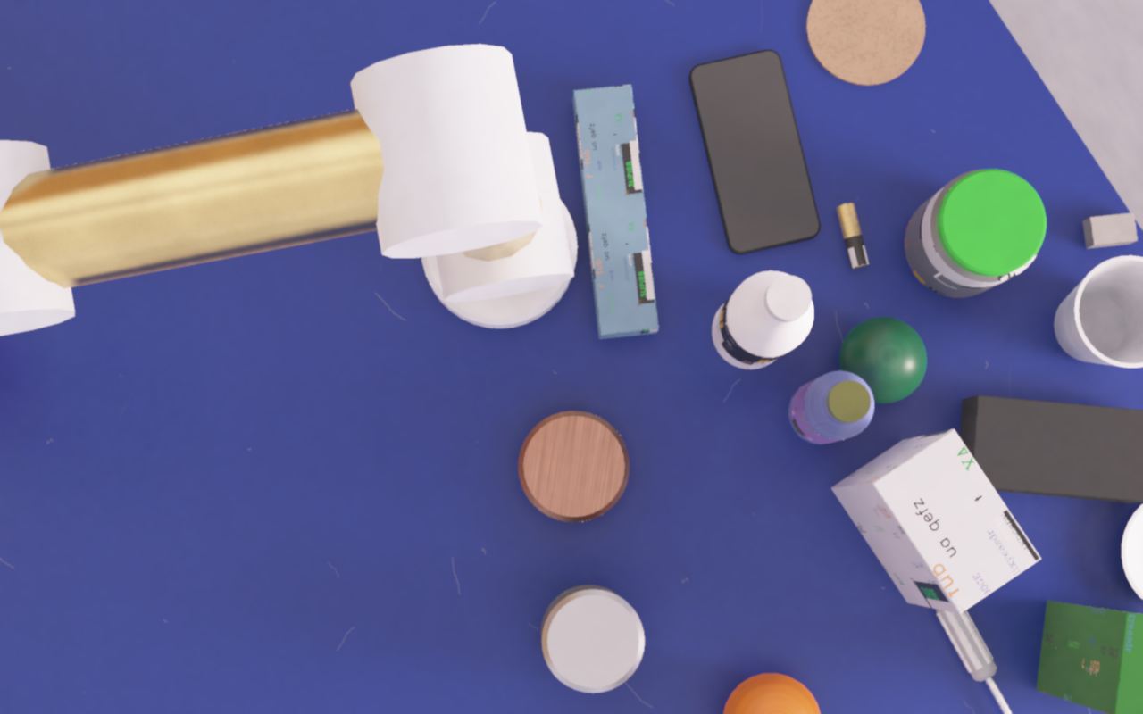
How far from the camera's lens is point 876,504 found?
1.384m

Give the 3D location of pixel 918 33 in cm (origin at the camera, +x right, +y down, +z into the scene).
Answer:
(27.6, -25.7, 155.9)

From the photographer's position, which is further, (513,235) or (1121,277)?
(1121,277)

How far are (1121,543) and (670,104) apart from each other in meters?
0.494

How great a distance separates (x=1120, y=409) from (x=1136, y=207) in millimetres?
834

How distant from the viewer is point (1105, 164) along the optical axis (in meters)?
2.270

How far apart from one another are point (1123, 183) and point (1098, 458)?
2.786 ft

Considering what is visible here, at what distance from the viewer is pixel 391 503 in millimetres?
1522

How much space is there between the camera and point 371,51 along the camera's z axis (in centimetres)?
155.2

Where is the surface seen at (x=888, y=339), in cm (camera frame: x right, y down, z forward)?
(23.8, -1.3, 147.7)

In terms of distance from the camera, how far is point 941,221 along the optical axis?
1.425 m

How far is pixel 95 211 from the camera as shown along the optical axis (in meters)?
1.102

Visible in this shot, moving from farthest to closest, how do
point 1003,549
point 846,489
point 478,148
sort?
point 846,489 → point 1003,549 → point 478,148

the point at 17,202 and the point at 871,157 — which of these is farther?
the point at 871,157

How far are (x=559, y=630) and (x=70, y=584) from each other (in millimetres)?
392

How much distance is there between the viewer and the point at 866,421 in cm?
143.0

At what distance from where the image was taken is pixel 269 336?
153.1 cm
